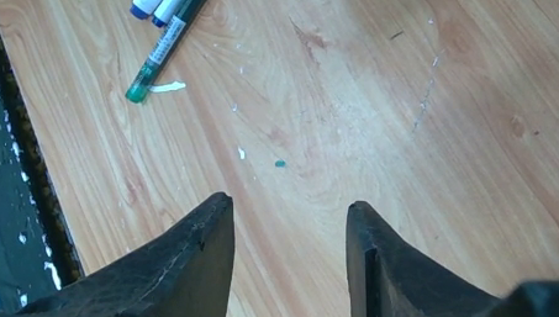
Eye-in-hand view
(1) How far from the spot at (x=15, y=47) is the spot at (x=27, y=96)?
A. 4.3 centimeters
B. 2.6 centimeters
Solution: A. 4.3 centimeters
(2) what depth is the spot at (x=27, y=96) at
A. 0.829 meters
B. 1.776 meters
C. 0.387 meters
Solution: C. 0.387 meters
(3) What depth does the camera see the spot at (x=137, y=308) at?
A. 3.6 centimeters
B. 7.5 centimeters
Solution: B. 7.5 centimeters
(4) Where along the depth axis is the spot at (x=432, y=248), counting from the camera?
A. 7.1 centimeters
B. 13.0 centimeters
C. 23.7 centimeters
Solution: C. 23.7 centimeters
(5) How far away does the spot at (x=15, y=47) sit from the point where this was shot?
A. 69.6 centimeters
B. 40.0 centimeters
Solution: B. 40.0 centimeters
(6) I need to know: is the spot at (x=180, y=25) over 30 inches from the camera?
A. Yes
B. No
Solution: B. No
